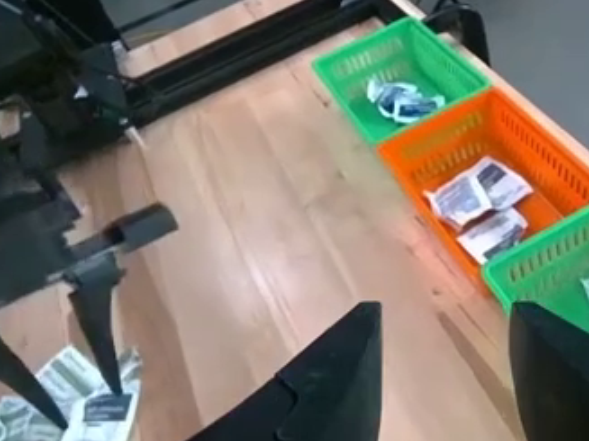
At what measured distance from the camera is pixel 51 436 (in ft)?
1.489

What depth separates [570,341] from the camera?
80mm

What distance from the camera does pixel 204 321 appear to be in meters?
0.478

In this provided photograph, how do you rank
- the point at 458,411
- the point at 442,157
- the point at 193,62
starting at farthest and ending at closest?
the point at 193,62 → the point at 442,157 → the point at 458,411

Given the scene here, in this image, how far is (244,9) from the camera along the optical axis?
0.798 metres

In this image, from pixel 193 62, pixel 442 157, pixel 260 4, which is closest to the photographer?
pixel 442 157

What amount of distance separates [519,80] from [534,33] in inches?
10.12

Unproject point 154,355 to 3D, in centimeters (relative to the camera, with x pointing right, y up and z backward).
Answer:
(-10.5, -10.4, -47.4)

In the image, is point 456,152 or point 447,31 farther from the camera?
point 447,31

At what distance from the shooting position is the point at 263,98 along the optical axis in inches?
25.82

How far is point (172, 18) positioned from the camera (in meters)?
2.824

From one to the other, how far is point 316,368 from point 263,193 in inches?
18.84

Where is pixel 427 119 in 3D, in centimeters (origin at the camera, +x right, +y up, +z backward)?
(10.7, 8.0, -45.5)

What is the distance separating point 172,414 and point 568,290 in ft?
0.954

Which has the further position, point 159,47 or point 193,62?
point 159,47

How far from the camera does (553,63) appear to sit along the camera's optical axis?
179.9 centimetres

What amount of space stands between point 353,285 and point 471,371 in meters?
0.117

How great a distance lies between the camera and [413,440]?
355 millimetres

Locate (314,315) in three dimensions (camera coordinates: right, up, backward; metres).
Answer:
(0.017, -0.072, -0.444)

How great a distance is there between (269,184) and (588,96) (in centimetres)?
146.1

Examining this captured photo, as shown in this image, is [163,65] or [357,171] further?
[163,65]

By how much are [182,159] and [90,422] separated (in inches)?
10.96

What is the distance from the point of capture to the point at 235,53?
71.7 cm
